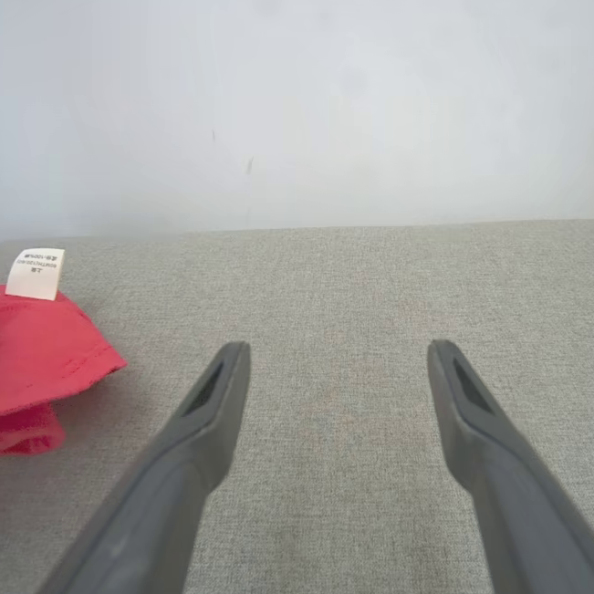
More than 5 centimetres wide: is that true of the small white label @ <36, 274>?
no
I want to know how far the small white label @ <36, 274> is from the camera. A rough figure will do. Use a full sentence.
The distance between the lens and the small white label @ <36, 274> is 24 centimetres.
